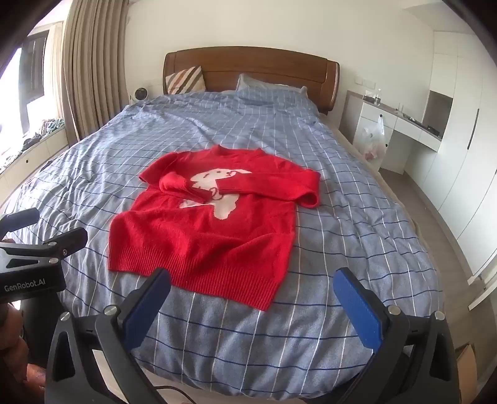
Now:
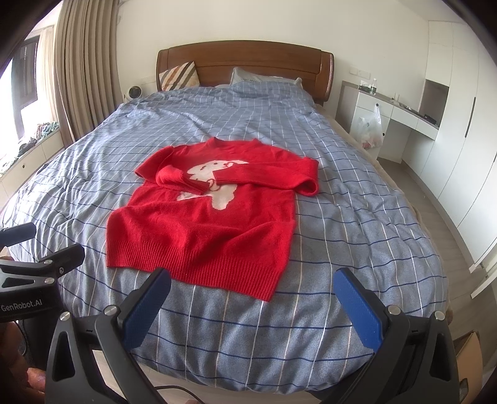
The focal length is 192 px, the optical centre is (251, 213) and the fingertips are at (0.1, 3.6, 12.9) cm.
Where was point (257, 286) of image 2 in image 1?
[255, 296]
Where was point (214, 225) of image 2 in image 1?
[216, 234]
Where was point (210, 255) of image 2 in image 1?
[210, 264]
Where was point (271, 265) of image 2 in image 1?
[270, 276]
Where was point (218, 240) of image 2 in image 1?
[219, 249]
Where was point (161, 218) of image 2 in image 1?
[163, 225]
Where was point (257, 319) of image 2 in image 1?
[253, 328]
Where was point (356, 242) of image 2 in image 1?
[354, 255]
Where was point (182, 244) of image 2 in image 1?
[184, 252]
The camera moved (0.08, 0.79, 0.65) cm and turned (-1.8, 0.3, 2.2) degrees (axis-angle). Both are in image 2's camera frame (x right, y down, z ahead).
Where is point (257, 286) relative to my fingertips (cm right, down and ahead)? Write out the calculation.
In image 1: (255, 296)
Lens distortion: small
With the camera's turn undone = (255, 296) rotated by (1.8, -0.3, -2.2) degrees = (257, 289)
Disparity in y = 289 - 286 = 3 px, too small to triangulate
Estimated depth ≈ 23.8 cm
Right of the camera ≈ 0.9 cm
Down from the camera ≈ 9.5 cm
Offset = (right, down, depth) - fingertips = (0.9, 9.5, 23.8) - (0.1, 3.6, 12.9) = (0.8, 5.9, 10.9) cm
Is that point where the fingertips would close? no
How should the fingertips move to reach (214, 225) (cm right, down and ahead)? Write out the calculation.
In image 1: (216, 234)
Lens distortion: small
With the camera's turn undone = (216, 234) rotated by (1.8, -0.3, -2.2) degrees = (216, 229)
Disparity in y = 229 - 225 = 4 px, too small to triangulate
Estimated depth ≈ 28.8 cm
Right of the camera = (x - centre x) · depth / focal length = (214 - 251) · 28.8 / 192 = -5.6 cm
Down from the camera = (y - centre y) · depth / focal length = (225 - 213) · 28.8 / 192 = 1.8 cm
Offset = (right, down, depth) - fingertips = (-5.6, 1.8, 28.8) - (0.1, 3.6, 12.9) = (-5.7, -1.8, 15.9) cm
Is that point where the fingertips would close? no
